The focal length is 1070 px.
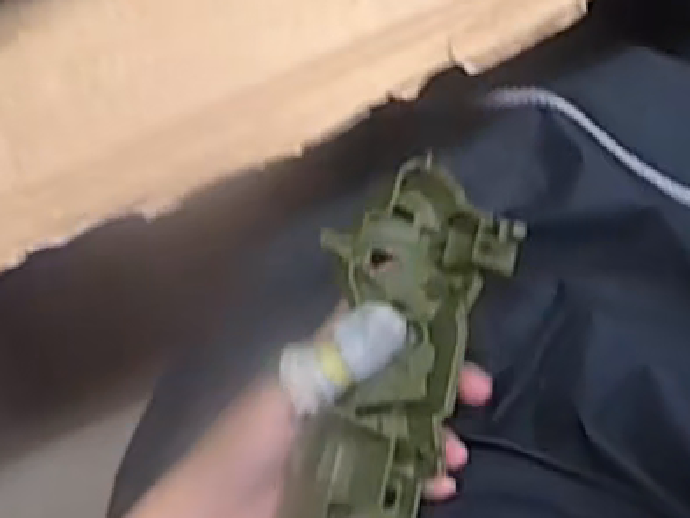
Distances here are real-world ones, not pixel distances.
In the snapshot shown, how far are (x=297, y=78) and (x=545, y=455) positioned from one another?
0.722 feet

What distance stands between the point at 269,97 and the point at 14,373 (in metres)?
0.851

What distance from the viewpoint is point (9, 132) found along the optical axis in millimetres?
414

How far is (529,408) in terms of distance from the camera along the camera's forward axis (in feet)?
1.677

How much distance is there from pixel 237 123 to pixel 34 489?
34.81 inches

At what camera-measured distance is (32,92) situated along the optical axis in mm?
414

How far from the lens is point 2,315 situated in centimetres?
116.0

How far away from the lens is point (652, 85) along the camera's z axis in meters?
0.573

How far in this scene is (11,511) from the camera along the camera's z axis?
3.877ft

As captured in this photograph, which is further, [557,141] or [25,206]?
[557,141]

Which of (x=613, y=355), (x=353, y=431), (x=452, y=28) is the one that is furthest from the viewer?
(x=613, y=355)

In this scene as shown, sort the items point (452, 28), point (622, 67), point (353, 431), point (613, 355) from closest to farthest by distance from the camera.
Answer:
point (452, 28) → point (353, 431) → point (613, 355) → point (622, 67)

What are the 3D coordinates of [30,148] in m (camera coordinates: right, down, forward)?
(-0.119, -0.042, 0.412)

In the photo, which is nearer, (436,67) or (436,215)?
(436,67)

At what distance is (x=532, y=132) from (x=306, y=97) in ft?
0.501

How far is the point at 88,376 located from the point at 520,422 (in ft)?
2.532

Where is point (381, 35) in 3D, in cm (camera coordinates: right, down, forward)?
(1.4, -8.4, 40.4)

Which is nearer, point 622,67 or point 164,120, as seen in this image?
point 164,120

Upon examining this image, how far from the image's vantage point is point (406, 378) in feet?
1.522

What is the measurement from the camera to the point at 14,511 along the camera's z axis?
46.53 inches

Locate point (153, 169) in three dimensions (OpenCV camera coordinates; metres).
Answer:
(-0.072, -0.034, 0.410)

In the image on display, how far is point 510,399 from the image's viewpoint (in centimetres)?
51.1
